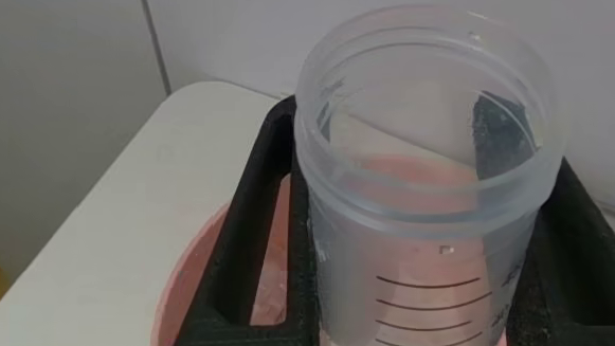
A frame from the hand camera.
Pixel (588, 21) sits 0.266 meters from the camera.
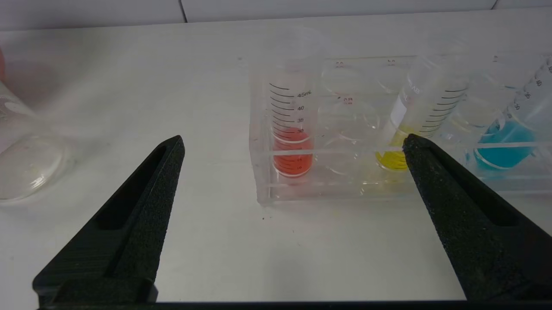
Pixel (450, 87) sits 0.137 meters from the camera.
